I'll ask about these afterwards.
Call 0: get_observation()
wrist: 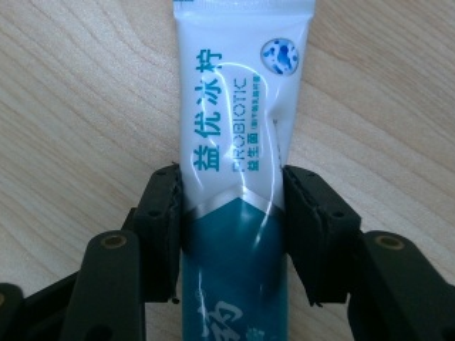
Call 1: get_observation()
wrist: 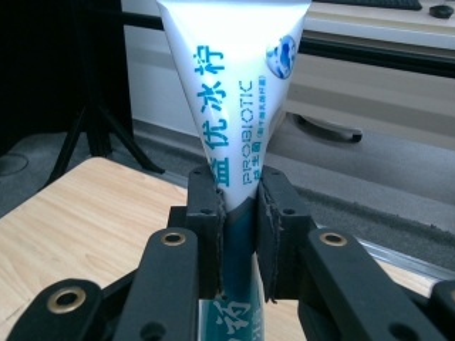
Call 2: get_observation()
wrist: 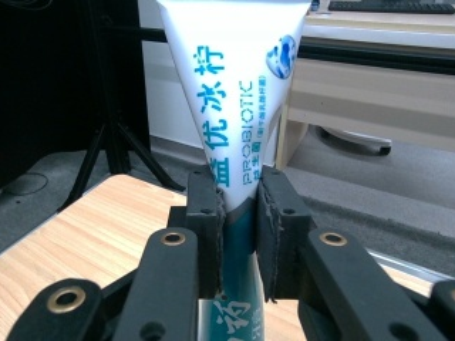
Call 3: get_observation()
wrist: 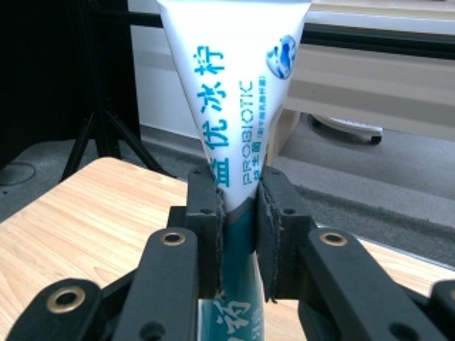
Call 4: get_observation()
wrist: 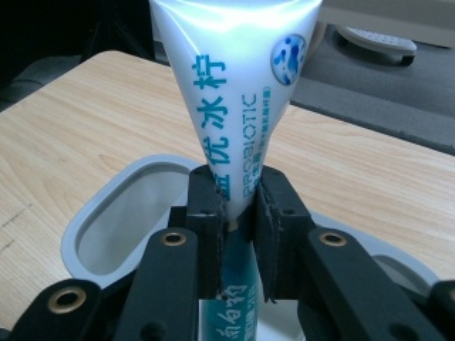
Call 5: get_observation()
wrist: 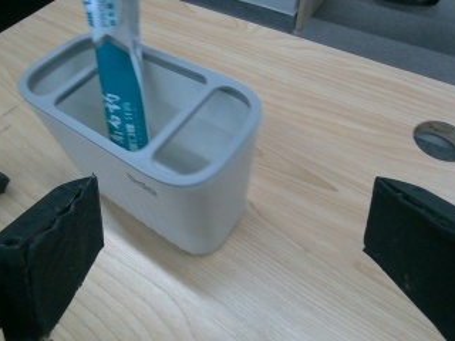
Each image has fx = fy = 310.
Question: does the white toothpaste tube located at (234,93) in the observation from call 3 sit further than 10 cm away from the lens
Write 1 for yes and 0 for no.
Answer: 0

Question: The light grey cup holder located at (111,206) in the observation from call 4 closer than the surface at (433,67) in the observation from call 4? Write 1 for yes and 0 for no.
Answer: 1

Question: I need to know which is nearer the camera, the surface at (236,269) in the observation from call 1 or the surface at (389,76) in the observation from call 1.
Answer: surface at (236,269) in the observation from call 1

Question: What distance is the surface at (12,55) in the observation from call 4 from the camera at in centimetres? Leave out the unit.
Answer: 122

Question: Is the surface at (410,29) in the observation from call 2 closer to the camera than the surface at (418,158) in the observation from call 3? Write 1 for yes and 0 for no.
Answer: 1

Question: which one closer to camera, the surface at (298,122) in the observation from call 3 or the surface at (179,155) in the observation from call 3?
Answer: surface at (179,155) in the observation from call 3

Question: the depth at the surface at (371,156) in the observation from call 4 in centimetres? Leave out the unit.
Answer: 33

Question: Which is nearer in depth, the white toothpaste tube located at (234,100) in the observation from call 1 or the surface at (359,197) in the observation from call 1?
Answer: white toothpaste tube located at (234,100) in the observation from call 1

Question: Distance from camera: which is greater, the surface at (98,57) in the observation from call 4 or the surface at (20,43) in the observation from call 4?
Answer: surface at (20,43) in the observation from call 4

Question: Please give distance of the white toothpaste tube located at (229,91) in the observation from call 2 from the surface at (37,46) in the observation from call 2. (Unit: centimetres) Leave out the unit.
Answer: 144

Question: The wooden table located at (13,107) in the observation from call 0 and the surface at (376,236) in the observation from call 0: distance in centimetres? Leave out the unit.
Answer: 12

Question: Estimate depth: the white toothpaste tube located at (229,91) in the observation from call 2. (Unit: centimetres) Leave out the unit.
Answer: 8

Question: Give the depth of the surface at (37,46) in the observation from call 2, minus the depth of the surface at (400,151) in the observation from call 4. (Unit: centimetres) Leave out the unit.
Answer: 85

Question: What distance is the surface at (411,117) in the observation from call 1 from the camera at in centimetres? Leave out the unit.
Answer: 121

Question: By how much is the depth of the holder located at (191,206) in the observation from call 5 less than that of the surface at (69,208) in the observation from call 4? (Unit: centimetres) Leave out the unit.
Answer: 10

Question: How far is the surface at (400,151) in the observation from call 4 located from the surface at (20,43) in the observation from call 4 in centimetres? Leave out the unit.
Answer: 146

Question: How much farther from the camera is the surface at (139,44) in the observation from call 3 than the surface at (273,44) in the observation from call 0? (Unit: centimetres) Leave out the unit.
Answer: 142

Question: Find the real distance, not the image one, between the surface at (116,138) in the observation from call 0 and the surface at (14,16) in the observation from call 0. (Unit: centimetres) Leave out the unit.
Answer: 6

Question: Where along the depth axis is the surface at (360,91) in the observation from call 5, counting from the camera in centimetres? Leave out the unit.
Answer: 34

